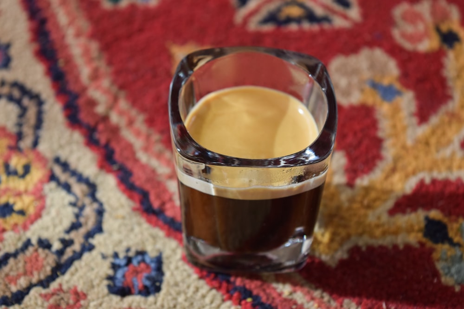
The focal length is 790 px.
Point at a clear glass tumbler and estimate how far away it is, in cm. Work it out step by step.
Position in the image: (282, 178)
Opposite edges: (247, 271), (254, 48)
Size in pixels = sqrt((254 - 247)**2 + (271 - 48)**2) = 223 px
Real size ~ 7.6 cm
Distance = focal length * real size / size in pixels = 790 * 7.6 / 223 = 26.9 cm
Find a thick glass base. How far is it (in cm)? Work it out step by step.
Position in the image: (248, 261)
Opposite edges: (186, 256), (306, 257)
Size in pixels = sqrt((306 - 186)**2 + (257 - 256)**2) = 120 px
Real size ~ 4.3 cm
Distance = focal length * real size / size in pixels = 790 * 4.3 / 120 = 28.3 cm
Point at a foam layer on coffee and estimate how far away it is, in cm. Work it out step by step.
Position in the image: (251, 190)
Opposite edges: (178, 179), (323, 183)
Size in pixels = sqrt((323 - 178)**2 + (183 - 179)**2) = 145 px
Real size ~ 4.7 cm
Distance = focal length * real size / size in pixels = 790 * 4.7 / 145 = 25.6 cm
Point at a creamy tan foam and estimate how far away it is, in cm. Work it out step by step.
Position in the image: (251, 139)
Opposite edges: (190, 133), (313, 140)
Size in pixels = sqrt((313 - 190)**2 + (140 - 133)**2) = 123 px
Real size ~ 4.3 cm
Distance = focal length * real size / size in pixels = 790 * 4.3 / 123 = 27.6 cm
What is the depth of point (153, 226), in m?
0.300
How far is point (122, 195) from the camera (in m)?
0.310
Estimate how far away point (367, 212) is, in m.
0.304
